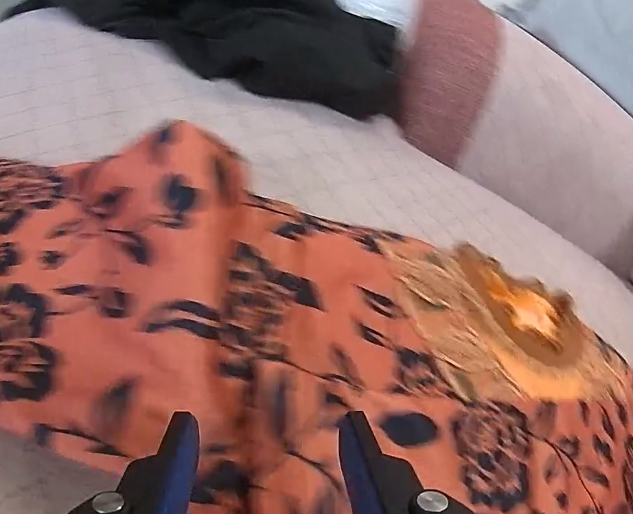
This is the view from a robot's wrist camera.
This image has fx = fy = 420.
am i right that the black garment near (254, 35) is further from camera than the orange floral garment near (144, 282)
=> yes
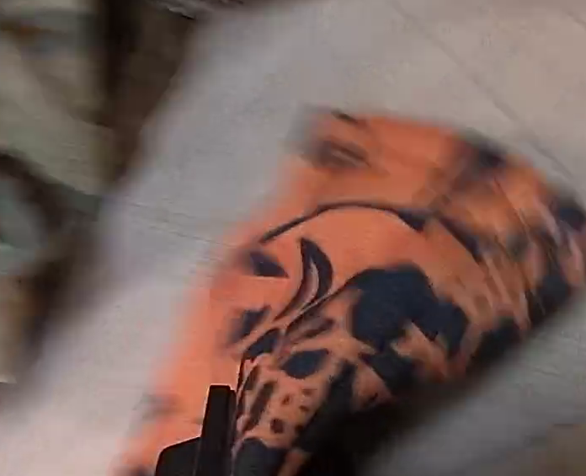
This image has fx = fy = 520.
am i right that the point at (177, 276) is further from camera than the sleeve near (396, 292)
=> yes
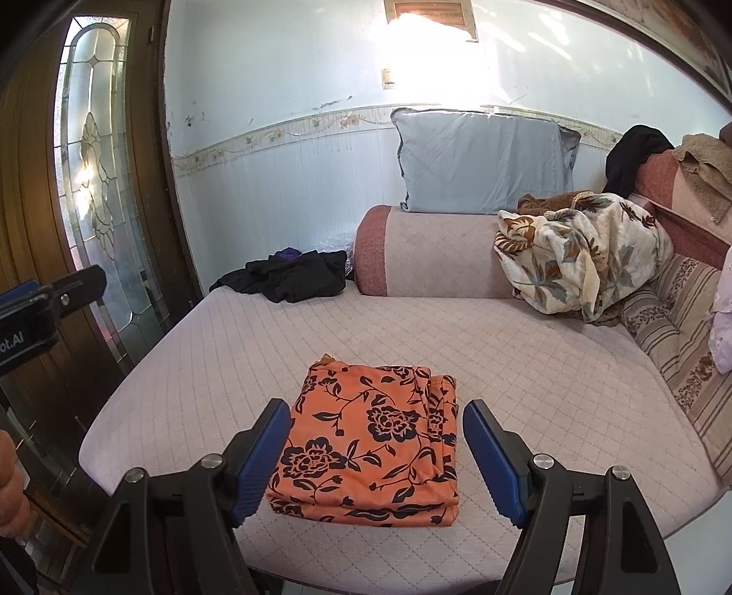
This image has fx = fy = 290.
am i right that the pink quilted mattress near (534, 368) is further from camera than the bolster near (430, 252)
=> no
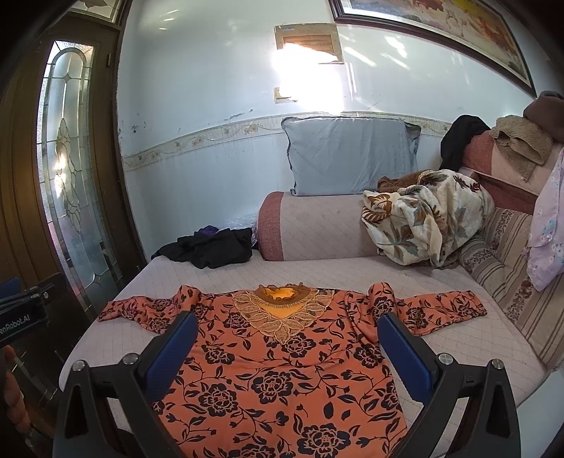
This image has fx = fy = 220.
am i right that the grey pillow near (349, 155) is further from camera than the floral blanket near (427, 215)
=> yes
